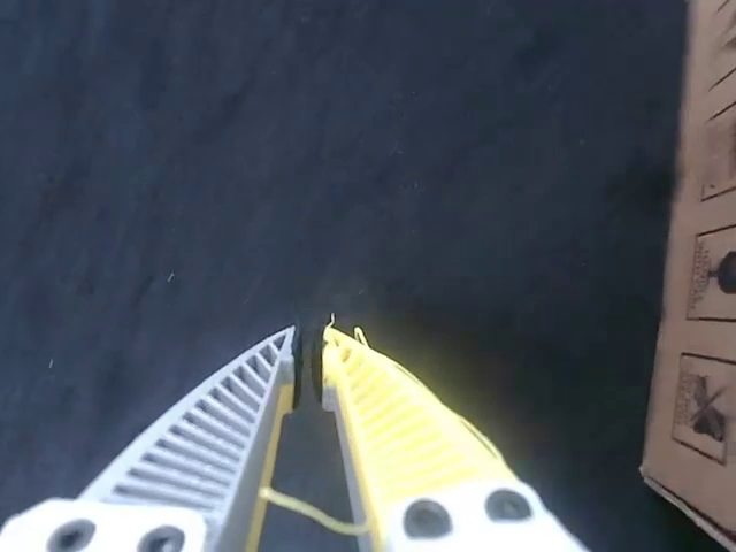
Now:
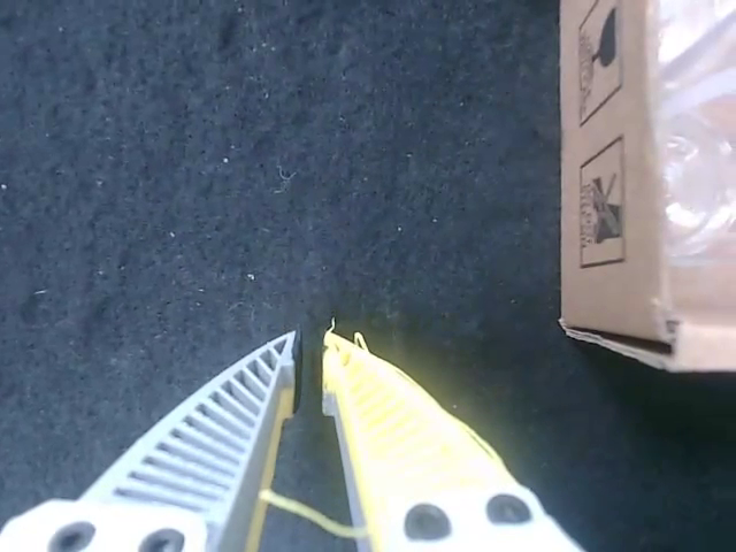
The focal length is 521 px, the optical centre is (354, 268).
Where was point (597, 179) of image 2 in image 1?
[703, 378]
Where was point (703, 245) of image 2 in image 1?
out of view
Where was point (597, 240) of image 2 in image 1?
[694, 428]
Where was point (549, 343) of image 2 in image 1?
[628, 490]
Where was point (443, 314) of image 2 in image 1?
[536, 449]
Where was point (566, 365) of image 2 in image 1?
[641, 512]
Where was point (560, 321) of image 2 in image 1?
[641, 472]
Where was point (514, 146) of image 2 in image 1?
[618, 309]
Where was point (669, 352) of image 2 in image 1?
out of view
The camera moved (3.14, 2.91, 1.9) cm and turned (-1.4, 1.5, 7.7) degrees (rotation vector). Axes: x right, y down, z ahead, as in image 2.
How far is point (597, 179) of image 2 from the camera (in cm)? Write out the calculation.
Match in image 1: (703, 378)
Lens distortion: small
With the camera's turn undone = (703, 378) rotated by (1.4, -1.5, -7.7) degrees = (693, 317)
Shift in y = 317 - 179 = 138 px
Pixels from centre = 317 - 268 = 49 px
Depth = (focal length * move down - pixels from centre * move ahead) / shift = (521 * 2.91 - 49 * 1.9) / 138 = (1516.11 - 93.1) / 138 = 1423.01 / 138 = 10.3 cm
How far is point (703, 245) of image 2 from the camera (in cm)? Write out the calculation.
Match in image 1: out of view, so can't triangulate
Depth by eye ≈ 12.0 cm
